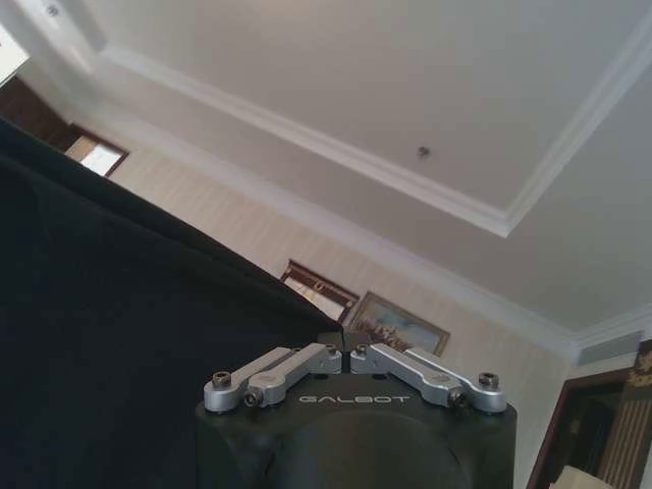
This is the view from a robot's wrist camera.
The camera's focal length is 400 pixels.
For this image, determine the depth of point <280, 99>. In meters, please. Approx. 3.001 meters.
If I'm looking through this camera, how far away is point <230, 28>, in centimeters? Approx. 263.4 centimeters.
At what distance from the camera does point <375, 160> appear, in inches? Approx. 118.3 inches.
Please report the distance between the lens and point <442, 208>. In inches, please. Approx. 112.4 inches.
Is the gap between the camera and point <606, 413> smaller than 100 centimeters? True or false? False.
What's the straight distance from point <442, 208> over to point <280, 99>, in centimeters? Approx. 144.7 centimeters.
